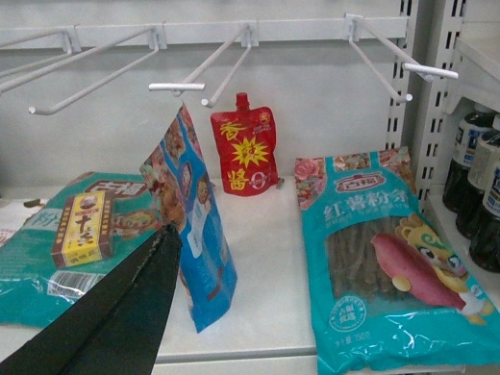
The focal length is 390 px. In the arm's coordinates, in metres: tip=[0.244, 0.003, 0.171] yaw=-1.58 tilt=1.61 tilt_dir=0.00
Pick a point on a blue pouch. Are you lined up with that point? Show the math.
Blue pouch: at (199, 222)
Where the gripper would land, going straight down: below the image
Offset right in the image ≈ -0.118 m
Offset up in the image ≈ 0.249 m
Image right, in the arm's axes = (cos(yaw), sin(yaw)) = (cos(-1.58), sin(-1.58)) = (-0.009, -1.000)
Image up, in the arm's axes = (-sin(yaw), cos(yaw)) = (1.000, -0.009)
Move = offset right * image right + offset up * image up = -0.118 * (-0.009, -1.000) + 0.249 * (1.000, -0.009) = (0.250, 0.116) m
Goal = tip + move = (0.244, 0.003) + (0.250, 0.116) = (0.494, 0.119) m
Distance to move = sqrt(0.250^2 + 0.116^2) = 0.276 m
Lined up (within 0.02 m)? 0.276 >= 0.02, so no
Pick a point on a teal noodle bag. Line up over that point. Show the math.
Teal noodle bag: at (398, 269)
Where the gripper would land, going straight down: below the image
Offset right in the image ≈ 0.102 m
Offset up in the image ≈ 0.246 m
Image right, in the arm's axes = (cos(yaw), sin(yaw)) = (cos(-1.58), sin(-1.58)) = (-0.009, -1.000)
Image up, in the arm's axes = (-sin(yaw), cos(yaw)) = (1.000, -0.009)
Move = offset right * image right + offset up * image up = 0.102 * (-0.009, -1.000) + 0.246 * (1.000, -0.009) = (0.245, -0.104) m
Goal = tip + move = (0.244, 0.003) + (0.245, -0.104) = (0.489, -0.101) m
Distance to move = sqrt(0.245^2 + (-0.104)^2) = 0.266 m
Already lined up (within 0.02 m)? 0.266 >= 0.02, so no
